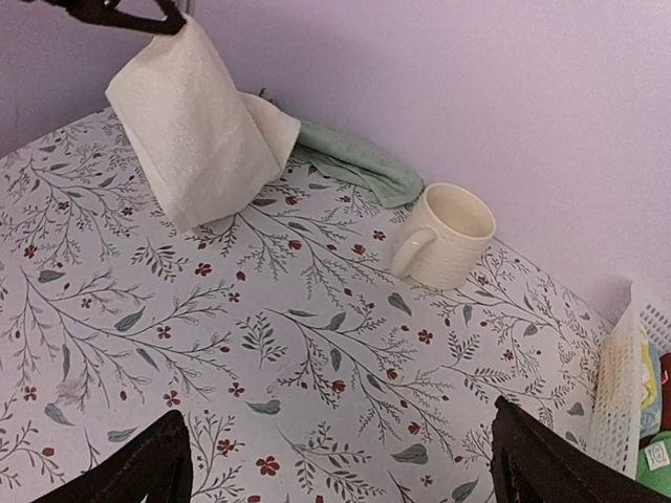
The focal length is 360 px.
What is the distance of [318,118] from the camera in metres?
0.562

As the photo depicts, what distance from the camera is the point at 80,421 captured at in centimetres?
20.9

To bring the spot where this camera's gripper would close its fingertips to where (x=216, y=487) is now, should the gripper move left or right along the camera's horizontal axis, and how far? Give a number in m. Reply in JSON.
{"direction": "left", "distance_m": 0.090}

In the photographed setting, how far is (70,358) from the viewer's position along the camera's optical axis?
0.786ft

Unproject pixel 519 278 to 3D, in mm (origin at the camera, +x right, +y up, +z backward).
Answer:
(254, -40, -454)

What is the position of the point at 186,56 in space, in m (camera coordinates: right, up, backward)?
(-0.116, 0.149, -0.231)

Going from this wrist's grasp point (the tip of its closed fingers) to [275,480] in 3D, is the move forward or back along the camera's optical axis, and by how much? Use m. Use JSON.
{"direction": "forward", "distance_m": 0.135}

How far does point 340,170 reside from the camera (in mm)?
489

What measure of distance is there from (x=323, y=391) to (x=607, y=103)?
44.4 cm

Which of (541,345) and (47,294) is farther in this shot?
(541,345)

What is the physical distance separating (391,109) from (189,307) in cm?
37.8

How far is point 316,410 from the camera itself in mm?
276

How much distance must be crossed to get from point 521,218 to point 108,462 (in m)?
0.517

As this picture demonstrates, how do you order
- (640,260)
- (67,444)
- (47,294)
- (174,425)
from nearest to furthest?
(174,425) < (67,444) < (47,294) < (640,260)

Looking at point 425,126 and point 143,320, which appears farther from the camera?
point 425,126

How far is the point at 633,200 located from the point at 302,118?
20.55 inches

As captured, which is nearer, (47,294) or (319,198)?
(47,294)

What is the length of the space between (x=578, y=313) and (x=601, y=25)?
0.389m

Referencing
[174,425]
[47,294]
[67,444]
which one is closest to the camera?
[174,425]

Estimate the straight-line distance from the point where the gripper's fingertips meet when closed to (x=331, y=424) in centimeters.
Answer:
20.0

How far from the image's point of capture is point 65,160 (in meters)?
0.390

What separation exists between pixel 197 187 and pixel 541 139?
402mm

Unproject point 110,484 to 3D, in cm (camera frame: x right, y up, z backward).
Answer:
(-4.8, -5.0, -5.4)

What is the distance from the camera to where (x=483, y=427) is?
11.60 inches

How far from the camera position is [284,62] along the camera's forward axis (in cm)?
53.3

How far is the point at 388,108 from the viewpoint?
0.487 metres

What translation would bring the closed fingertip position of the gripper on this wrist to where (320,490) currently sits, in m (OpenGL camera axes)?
(-0.014, -0.132, -0.137)
